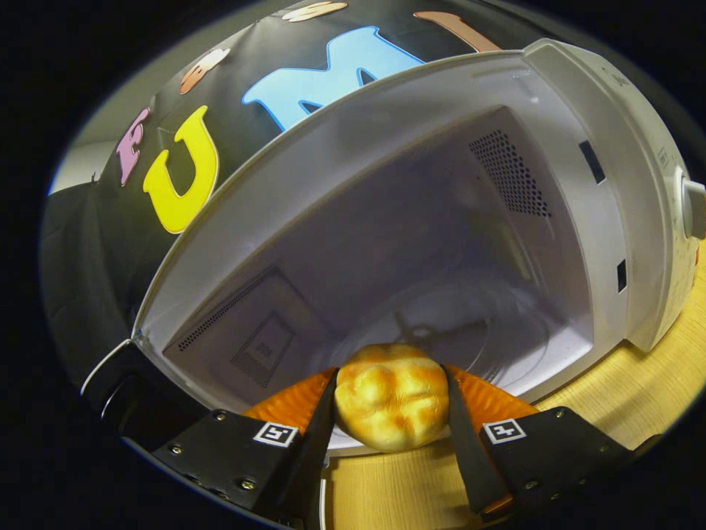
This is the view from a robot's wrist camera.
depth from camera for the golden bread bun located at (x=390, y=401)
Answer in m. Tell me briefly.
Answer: About 0.096 meters.
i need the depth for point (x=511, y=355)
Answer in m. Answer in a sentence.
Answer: It's roughly 0.148 meters from the lens.
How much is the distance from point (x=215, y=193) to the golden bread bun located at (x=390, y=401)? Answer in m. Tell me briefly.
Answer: About 0.134 meters, straight-line.
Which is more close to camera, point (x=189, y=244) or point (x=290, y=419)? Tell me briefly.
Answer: Going with point (x=290, y=419).
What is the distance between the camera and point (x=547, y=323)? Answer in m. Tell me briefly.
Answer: About 0.142 meters.
